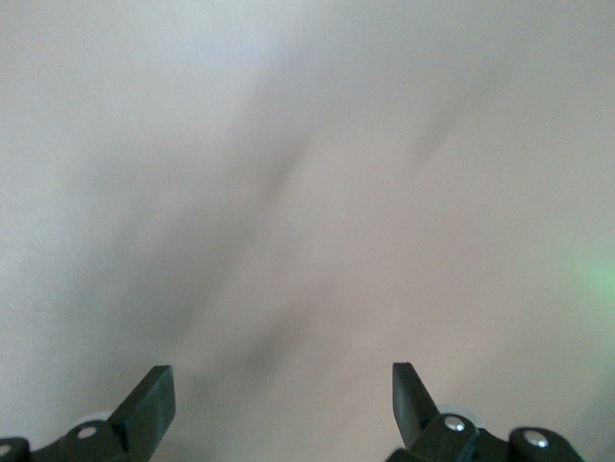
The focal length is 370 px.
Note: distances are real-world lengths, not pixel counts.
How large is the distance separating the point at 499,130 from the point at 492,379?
25.6 centimetres

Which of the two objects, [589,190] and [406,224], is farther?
[589,190]

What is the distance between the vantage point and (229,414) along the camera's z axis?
0.310m

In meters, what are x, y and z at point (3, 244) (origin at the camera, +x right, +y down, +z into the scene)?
(-0.185, 0.007, 0.222)

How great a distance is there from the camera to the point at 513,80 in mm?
270

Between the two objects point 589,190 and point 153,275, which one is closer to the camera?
point 153,275

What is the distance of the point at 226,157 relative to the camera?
0.238m

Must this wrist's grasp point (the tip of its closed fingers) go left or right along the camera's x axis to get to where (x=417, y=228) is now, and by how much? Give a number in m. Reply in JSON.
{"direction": "right", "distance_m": 0.096}

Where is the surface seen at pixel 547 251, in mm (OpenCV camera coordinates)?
(220, 18, 341)

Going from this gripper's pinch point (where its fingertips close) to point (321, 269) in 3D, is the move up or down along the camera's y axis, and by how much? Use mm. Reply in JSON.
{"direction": "up", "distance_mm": 31}

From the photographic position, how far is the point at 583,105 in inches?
11.60

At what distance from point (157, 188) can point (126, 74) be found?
0.218 ft

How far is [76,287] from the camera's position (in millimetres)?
242

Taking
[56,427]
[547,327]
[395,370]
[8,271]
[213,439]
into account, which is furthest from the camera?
[547,327]

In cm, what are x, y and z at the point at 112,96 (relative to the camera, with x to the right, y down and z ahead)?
(-11.2, -7.7, 21.0)

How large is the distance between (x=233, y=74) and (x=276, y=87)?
26 mm

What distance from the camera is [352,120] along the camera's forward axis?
0.250 m

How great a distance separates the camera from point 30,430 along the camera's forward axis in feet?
0.883

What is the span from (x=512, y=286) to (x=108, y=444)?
1.135ft

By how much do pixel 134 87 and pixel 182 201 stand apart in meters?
0.072

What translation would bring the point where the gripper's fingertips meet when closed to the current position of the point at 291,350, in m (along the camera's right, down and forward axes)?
(-0.004, 0.037, 0.141)

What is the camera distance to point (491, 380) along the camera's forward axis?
0.384 meters

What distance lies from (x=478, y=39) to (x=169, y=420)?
28.8 cm

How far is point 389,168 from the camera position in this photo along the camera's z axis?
27.0cm

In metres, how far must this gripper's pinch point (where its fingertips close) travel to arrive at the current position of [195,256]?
0.122

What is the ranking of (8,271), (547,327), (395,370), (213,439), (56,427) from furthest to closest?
(547,327) > (213,439) > (56,427) > (8,271) > (395,370)

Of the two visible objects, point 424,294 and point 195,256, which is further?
point 424,294
